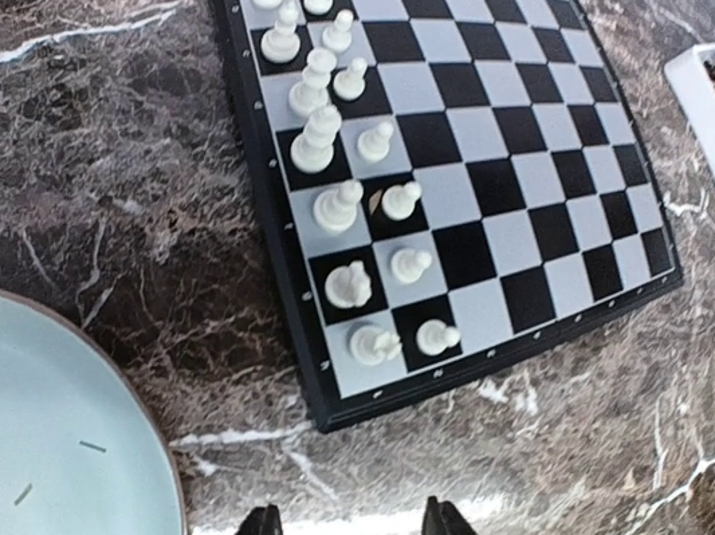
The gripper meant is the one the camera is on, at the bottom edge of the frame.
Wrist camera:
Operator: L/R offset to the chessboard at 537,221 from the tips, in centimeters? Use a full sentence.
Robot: To line the gripper up with the chessboard at 537,221, it needs to move 10.5 centimeters to the right.
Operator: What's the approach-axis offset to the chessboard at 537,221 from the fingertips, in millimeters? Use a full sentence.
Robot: Along the gripper's pointing direction, the chessboard at 537,221 lies ahead of the fingertips by 172 millimeters.
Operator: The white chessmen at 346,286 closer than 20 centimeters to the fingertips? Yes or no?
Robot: Yes.
